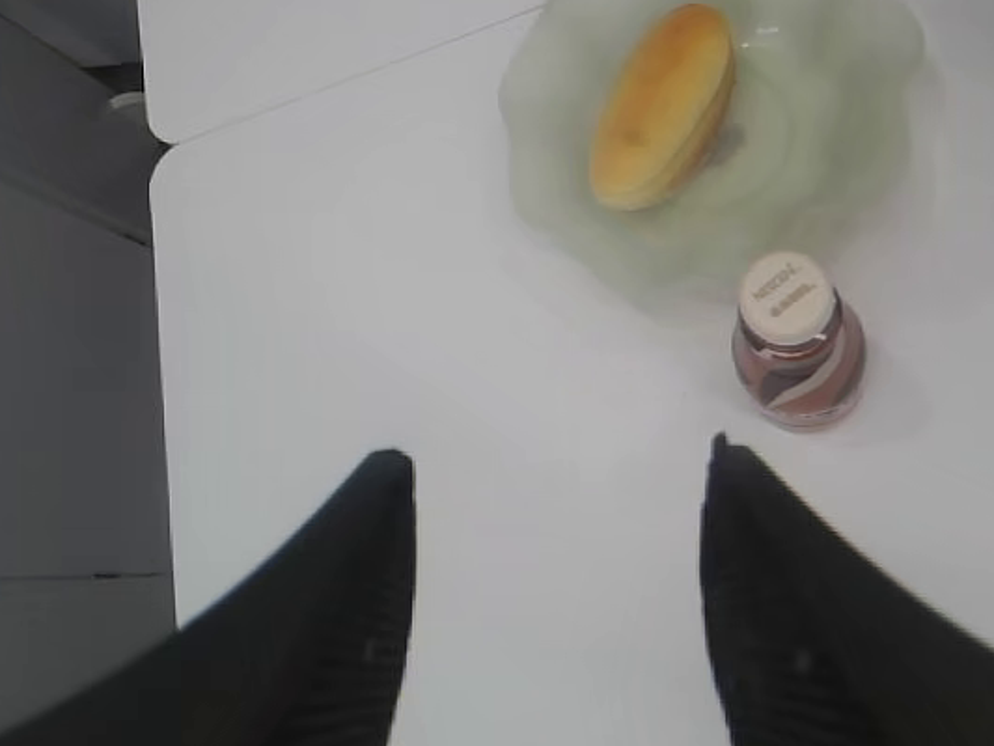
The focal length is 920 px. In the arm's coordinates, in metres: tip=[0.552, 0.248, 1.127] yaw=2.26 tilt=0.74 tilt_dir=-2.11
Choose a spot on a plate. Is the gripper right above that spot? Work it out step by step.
Plate: pixel (838, 99)
Spot straight below the gripper: (765, 562)
Error right in the picture ≈ 0.055 m
Error up in the picture ≈ 0.238 m
Picture right, in the arm's axes = (cos(yaw), sin(yaw)) = (cos(2.26), sin(2.26)) = (-0.636, 0.772)
Picture up, in the arm's axes = (-sin(yaw), cos(yaw)) = (-0.772, -0.636)
Move = error right · picture right + error up · picture up = 0.055 · (-0.636, 0.772) + 0.238 · (-0.772, -0.636) = (-0.219, -0.109) m
New position = tip + move = (0.552, 0.248) + (-0.219, -0.109) = (0.333, 0.139) m
Length of the move = √((-0.219)² + (-0.109)²) = 0.245 m
Lined up (within 0.02 m)? 0.245 ≥ 0.02, so no
